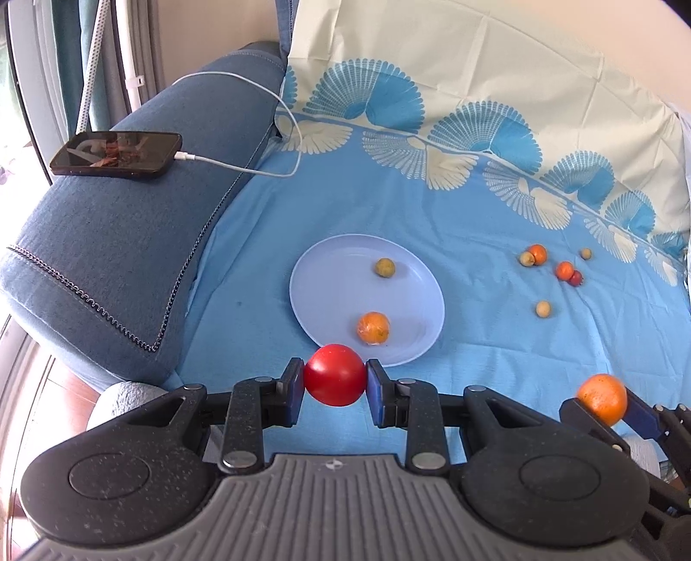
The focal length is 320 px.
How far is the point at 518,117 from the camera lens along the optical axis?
1.891 feet

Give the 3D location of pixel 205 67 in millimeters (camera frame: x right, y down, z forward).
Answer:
(-263, -444, 492)

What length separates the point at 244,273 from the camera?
41.0 cm

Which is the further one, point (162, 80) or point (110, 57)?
point (162, 80)

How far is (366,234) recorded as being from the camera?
0.45 metres

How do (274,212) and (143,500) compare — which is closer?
(143,500)

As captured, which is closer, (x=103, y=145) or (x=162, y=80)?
(x=103, y=145)

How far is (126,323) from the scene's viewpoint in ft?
0.81

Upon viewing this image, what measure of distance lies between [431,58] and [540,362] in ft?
2.03

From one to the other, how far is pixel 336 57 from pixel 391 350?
588 millimetres

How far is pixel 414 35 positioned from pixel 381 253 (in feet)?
1.61

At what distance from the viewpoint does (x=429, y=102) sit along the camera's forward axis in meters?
0.60

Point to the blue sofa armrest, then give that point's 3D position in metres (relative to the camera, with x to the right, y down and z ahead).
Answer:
(129, 260), at (-0.194, -0.027, 0.255)

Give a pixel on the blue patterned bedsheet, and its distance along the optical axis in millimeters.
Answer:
(497, 346), 403 millimeters

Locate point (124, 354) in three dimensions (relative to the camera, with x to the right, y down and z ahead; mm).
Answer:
(-195, 61, 244)

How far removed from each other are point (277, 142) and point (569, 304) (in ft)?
2.16

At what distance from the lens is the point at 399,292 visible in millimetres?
428

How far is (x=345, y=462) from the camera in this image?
0.198 ft

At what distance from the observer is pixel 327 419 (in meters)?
0.32
